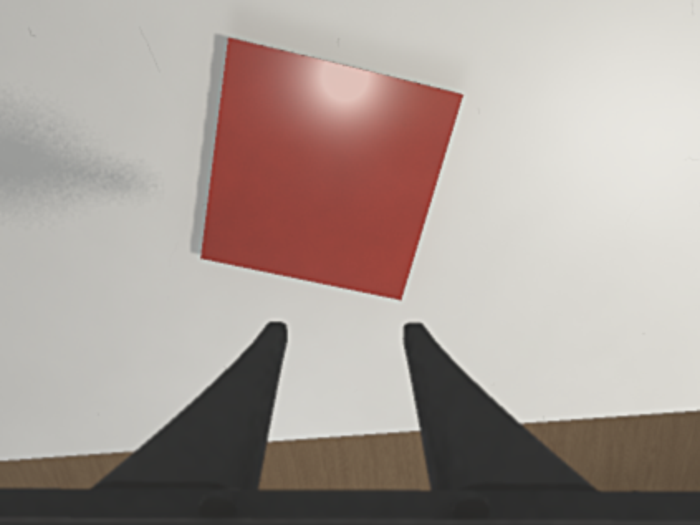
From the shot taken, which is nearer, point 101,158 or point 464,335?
point 101,158

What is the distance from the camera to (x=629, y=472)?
147.7 centimetres

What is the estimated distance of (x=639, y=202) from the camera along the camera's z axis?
24.1 centimetres

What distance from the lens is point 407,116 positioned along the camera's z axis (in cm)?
21.7

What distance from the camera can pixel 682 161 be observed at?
0.764 feet

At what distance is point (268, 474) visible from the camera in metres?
1.484

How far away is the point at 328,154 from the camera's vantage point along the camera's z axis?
22.4cm

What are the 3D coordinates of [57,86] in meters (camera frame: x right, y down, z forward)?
(-0.128, -0.077, 0.220)

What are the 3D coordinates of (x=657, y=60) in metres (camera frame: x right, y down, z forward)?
(0.131, -0.086, 0.216)

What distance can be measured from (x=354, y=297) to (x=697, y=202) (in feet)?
0.555

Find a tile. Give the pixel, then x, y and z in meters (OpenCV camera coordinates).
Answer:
[323,169], at (-0.012, -0.041, 0.226)

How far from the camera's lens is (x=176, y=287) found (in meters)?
0.258

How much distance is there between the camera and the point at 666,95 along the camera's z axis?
221 millimetres

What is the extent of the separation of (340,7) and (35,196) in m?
0.166

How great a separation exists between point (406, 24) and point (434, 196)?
7.6cm

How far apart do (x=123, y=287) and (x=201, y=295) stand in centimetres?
4.0
